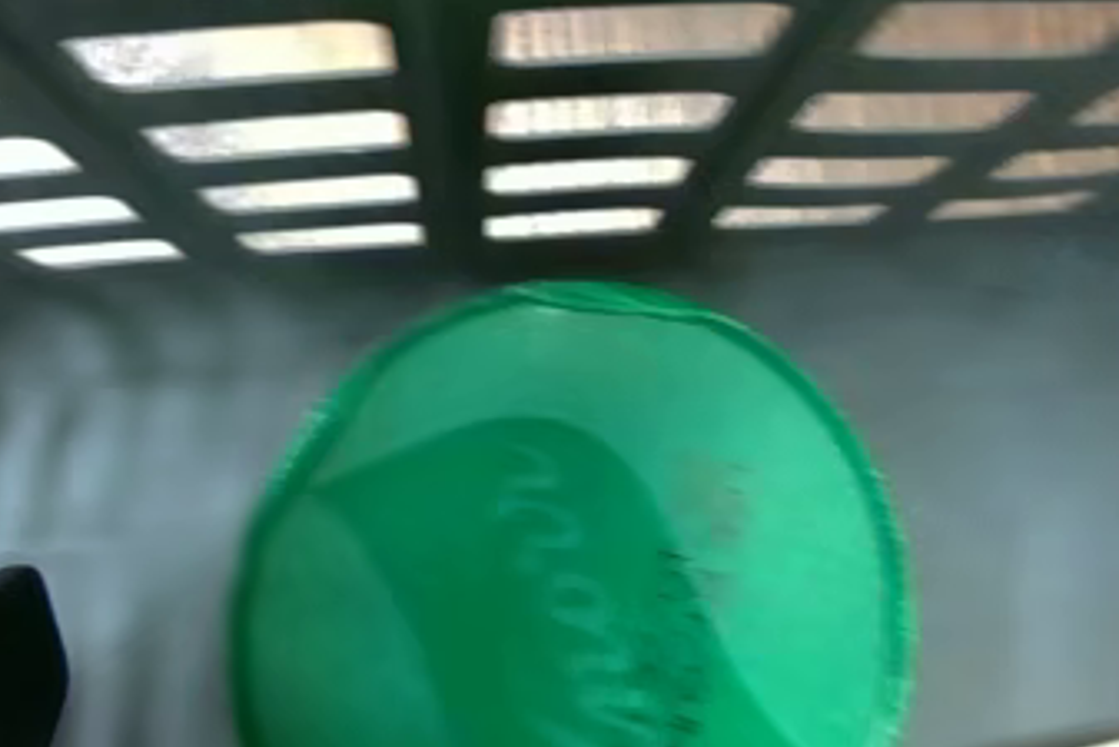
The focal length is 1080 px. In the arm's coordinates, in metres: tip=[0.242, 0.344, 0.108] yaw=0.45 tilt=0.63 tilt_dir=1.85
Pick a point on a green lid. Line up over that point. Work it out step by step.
Green lid: pixel (572, 612)
Where the gripper would land: (588, 615)
Gap right in the image ≈ -0.001 m
Gap up in the image ≈ 0.000 m
Image right, in the arm's axes = (cos(yaw), sin(yaw)) = (cos(0.45), sin(0.45)) = (0.900, 0.435)
Image up, in the arm's axes = (-sin(yaw), cos(yaw)) = (-0.435, 0.900)
Move = gap right · image right + gap up · image up = -0.001 · (0.900, 0.435) + 0.000 · (-0.435, 0.900) = (-0.001, 0.000) m
Target = tip + move = (0.242, 0.344) + (-0.001, 0.000) = (0.241, 0.344) m
Length of the move = √((-0.001)² + 0.000²) = 0.001 m
Lined up already (within 0.02 m)? 0.001 < 0.02, so yes
